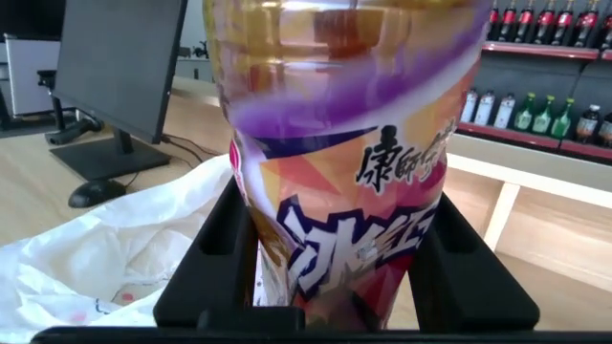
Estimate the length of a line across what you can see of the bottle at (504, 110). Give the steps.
Actual span ≈ 19.0 cm
Endpoints: (499, 127), (511, 92)
Span in the image = √((511 - 499)² + (127 - 92)²) = 37 px
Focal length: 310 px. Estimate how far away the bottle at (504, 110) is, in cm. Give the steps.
Distance from the camera = focal length · actual span / span in the image = 310 · 19.0 / 37 = 159.2 cm
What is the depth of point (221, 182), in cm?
49.1
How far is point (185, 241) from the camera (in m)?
0.45
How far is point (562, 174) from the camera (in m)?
0.40
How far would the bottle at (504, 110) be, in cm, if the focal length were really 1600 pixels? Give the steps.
Distance from the camera = focal length · actual span / span in the image = 1600 · 19.0 / 37 = 821.6 cm
